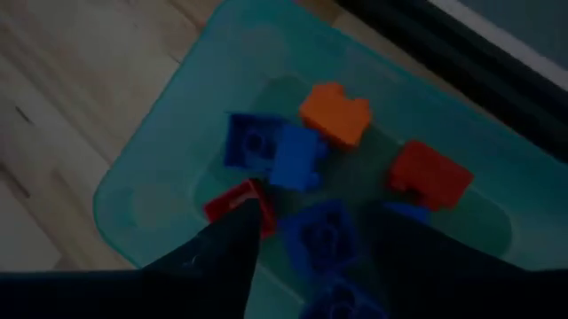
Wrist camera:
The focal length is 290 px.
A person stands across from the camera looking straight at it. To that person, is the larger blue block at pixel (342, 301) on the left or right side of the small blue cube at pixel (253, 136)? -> Left
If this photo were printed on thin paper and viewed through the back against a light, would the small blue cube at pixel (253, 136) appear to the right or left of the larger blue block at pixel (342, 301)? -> Right
